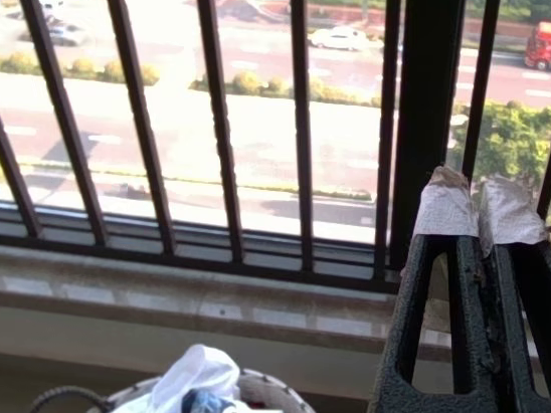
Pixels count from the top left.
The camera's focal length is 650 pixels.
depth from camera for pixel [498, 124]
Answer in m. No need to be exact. 0.93 m.
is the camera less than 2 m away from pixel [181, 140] Yes.
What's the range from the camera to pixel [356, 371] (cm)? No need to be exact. 120 cm.
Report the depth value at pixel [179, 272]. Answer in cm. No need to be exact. 127 cm.
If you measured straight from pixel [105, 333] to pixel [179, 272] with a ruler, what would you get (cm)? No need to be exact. 18 cm.
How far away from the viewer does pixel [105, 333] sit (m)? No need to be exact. 1.31 m.
